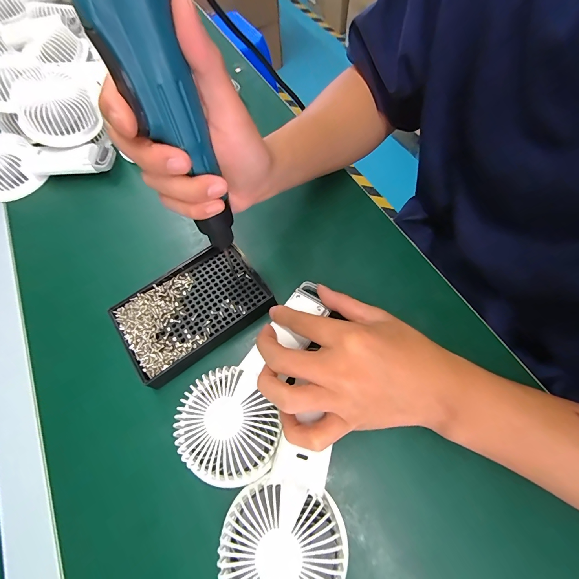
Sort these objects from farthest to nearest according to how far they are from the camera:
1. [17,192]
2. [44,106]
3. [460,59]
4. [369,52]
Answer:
[17,192], [44,106], [369,52], [460,59]

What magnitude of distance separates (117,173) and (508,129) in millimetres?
433

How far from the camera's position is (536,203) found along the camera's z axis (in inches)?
9.92

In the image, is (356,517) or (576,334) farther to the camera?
(576,334)

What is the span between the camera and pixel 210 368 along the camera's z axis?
289 millimetres

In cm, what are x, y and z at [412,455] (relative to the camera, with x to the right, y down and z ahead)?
(9.9, 13.4, 24.4)

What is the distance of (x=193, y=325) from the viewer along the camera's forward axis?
11.40 inches

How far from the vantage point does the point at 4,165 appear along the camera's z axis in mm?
375

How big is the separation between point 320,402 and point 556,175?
24.1cm

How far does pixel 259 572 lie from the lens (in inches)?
7.27

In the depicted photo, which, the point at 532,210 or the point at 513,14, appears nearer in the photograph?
the point at 513,14

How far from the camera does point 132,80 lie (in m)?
0.156

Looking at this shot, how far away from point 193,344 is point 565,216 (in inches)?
12.76

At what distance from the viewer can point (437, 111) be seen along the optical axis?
0.908 feet

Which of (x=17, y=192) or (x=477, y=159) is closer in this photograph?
(x=477, y=159)

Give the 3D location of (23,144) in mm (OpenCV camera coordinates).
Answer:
(-338, -184, 385)

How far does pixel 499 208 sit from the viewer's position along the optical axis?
0.944 feet

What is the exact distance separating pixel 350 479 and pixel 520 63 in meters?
0.323

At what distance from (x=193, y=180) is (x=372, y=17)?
0.242 m

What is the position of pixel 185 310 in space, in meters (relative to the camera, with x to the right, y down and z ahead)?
(-0.102, 0.021, 0.297)

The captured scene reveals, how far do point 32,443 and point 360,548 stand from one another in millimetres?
283

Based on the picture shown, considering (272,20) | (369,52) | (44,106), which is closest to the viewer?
(369,52)

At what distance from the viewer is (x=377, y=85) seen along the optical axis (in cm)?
31.4
